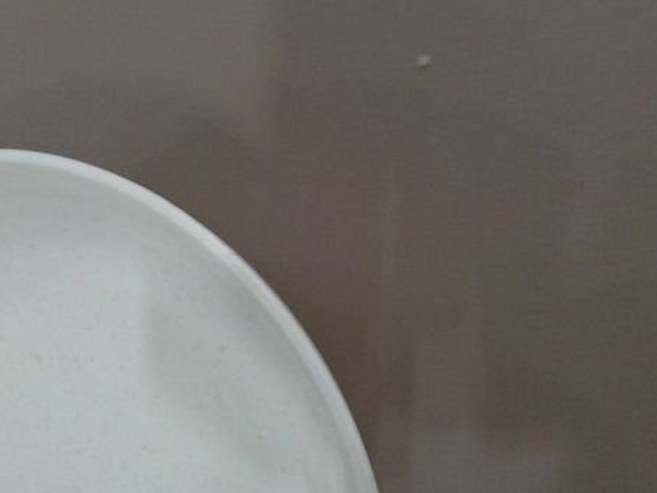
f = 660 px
In this picture, how far from the camera is the point at (577, 344)? Round it. Answer in a sentence.
=> Its depth is about 7 inches.
How far does the point at (302, 13) sit from the point at (423, 475)? Round it. Answer in a sentence.
=> I'd say 5 inches.
Camera distance of the point at (40, 40)? Round it. Answer in a sentence.
=> That's 9 inches.
